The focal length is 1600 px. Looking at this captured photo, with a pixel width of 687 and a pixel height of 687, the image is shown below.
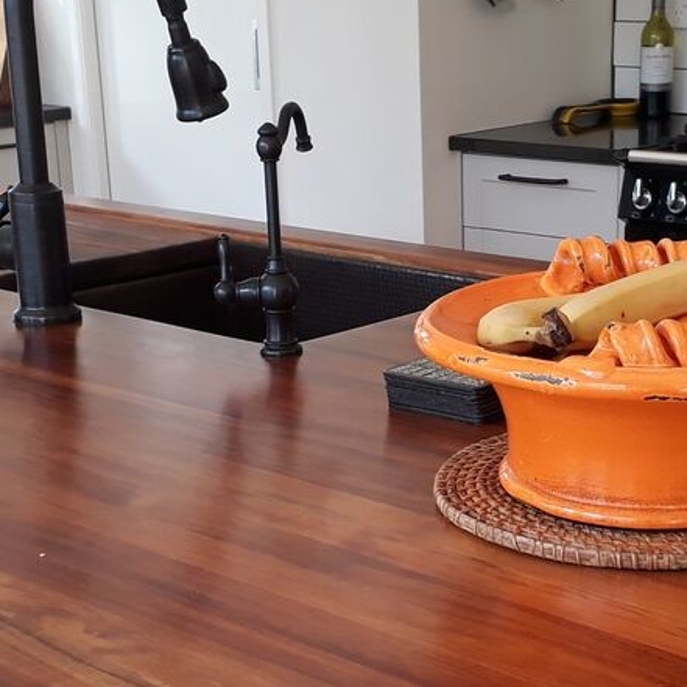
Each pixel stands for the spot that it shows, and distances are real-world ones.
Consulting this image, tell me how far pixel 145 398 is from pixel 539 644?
27.2 inches

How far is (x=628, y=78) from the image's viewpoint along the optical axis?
399 centimetres

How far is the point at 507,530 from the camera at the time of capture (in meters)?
1.11

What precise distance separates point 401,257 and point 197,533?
3.52ft

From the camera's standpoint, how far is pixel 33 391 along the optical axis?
1.59 meters

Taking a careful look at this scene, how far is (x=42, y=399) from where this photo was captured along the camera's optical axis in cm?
156

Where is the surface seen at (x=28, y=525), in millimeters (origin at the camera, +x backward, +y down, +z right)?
(-1198, 136, -234)

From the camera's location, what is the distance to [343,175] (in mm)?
3737

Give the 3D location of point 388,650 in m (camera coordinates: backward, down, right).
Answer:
(-0.95, 0.18, 0.03)

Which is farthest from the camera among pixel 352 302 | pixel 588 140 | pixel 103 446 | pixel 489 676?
pixel 588 140

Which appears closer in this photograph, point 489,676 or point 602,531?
point 489,676

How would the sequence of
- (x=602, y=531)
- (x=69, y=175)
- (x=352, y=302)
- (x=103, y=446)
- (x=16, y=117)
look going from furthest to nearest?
(x=69, y=175) > (x=352, y=302) > (x=16, y=117) > (x=103, y=446) > (x=602, y=531)

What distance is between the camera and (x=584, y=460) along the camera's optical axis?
1.09 meters

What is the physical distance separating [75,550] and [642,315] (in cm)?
44

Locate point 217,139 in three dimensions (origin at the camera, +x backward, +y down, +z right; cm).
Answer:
(-410, -51, -32)

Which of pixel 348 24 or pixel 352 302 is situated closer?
pixel 352 302

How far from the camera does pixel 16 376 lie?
1657 millimetres

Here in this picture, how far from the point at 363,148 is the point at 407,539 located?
2.61 meters

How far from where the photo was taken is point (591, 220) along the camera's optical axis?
342 cm

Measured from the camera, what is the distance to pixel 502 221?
3.57 m

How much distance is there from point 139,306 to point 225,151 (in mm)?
1807

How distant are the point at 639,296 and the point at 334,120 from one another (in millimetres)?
2650
